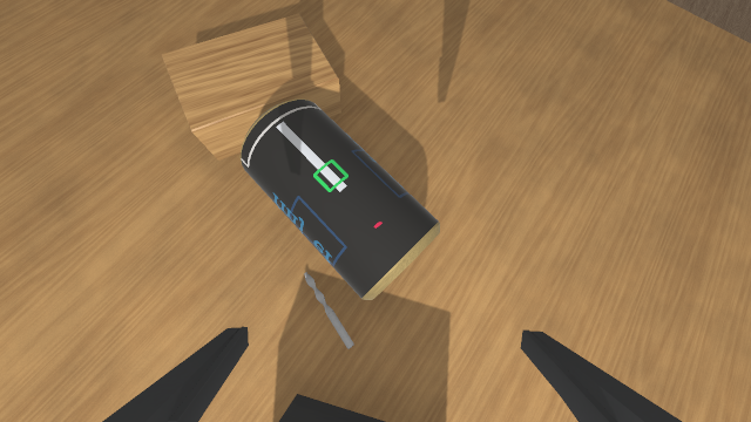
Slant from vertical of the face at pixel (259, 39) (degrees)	90
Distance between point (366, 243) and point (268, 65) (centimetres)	15.6
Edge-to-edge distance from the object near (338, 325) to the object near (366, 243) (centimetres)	2.2
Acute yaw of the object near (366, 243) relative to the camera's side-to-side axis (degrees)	46
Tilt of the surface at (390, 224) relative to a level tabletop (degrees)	3
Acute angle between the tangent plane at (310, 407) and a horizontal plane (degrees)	90
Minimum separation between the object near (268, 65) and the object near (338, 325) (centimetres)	11.1
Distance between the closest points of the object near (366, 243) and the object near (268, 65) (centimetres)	1.6
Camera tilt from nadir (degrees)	19
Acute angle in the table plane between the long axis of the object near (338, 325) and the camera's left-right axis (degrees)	55
